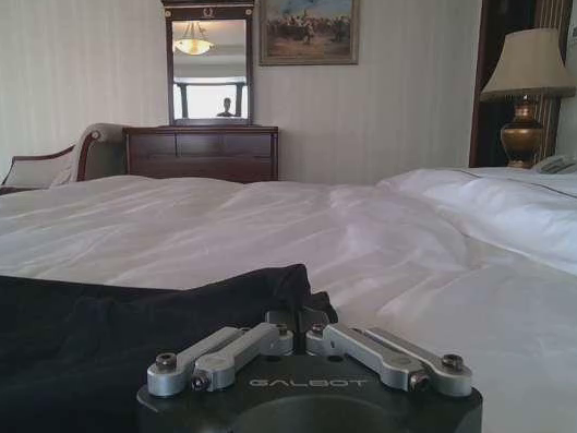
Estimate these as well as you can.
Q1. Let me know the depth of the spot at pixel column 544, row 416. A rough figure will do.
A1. Estimated at 0.27 metres.

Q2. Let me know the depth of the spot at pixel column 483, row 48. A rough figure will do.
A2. Estimated at 3.33 metres.

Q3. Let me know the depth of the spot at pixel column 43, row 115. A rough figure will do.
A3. Estimated at 3.62 metres.

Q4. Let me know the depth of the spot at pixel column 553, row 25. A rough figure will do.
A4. Estimated at 2.40 metres.

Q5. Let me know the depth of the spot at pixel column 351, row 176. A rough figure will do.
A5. Estimated at 3.65 metres.

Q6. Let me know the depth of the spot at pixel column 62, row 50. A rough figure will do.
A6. Estimated at 3.52 metres.

